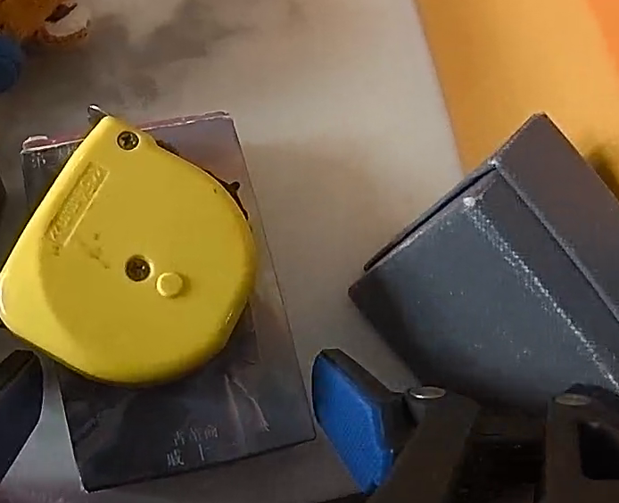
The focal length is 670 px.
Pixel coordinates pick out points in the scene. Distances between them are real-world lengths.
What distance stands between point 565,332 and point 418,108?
10.9 centimetres

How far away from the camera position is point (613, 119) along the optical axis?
14.2 cm

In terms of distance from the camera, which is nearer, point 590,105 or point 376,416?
point 376,416

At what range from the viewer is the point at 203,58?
198 millimetres

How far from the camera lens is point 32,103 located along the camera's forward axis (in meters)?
0.178

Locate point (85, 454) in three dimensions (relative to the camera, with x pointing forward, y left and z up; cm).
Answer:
(13.5, 4.7, -4.5)

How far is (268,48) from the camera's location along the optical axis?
20.5 centimetres

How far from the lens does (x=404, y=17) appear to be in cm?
22.4

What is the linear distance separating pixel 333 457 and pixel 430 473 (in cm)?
9.7

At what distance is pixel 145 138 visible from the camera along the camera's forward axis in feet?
0.454

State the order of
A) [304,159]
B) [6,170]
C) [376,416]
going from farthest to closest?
[304,159], [6,170], [376,416]

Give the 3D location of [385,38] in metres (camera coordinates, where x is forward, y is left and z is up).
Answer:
(0.219, -0.028, 0.072)

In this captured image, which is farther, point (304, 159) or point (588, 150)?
point (304, 159)

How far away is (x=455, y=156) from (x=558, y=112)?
5.4 centimetres

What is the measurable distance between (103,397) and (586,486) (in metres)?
0.103

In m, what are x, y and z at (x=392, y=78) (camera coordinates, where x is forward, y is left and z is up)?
(0.215, -0.028, 0.056)

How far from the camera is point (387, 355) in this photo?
18.6 centimetres

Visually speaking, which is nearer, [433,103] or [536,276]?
[536,276]

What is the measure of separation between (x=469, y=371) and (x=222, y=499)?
7.0cm

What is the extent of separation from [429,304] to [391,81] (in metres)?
0.091

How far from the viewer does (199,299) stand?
0.436 ft

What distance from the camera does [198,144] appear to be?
16.3 centimetres

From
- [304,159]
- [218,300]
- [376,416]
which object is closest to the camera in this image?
[376,416]
